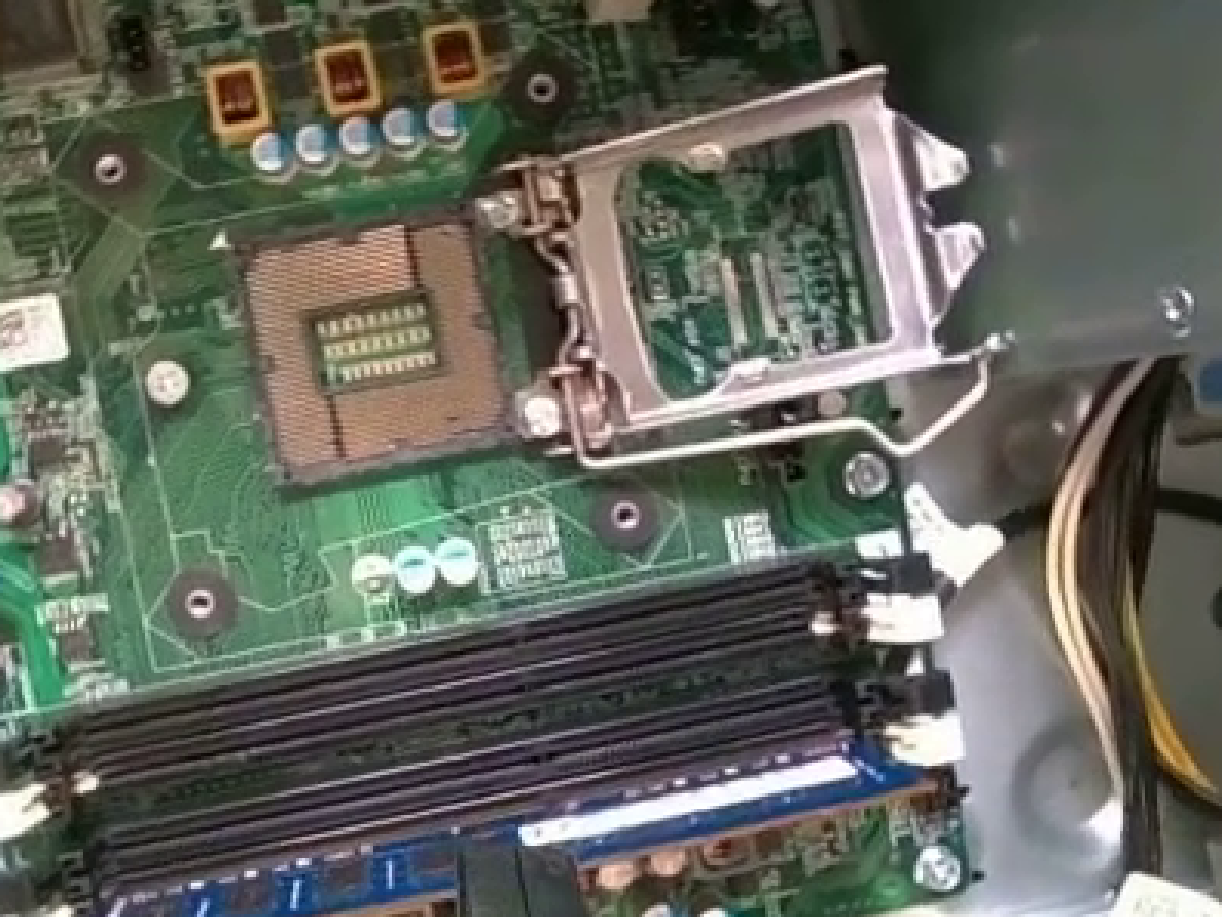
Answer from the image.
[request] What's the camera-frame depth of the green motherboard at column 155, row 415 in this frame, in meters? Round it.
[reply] 0.21 m
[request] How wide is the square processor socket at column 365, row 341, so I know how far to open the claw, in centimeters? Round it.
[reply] 4 cm
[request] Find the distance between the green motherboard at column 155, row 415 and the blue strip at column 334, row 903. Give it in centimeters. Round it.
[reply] 9 cm
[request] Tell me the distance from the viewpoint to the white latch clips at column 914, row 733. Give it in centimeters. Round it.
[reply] 20 cm
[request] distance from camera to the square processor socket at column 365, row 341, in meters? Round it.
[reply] 0.21 m
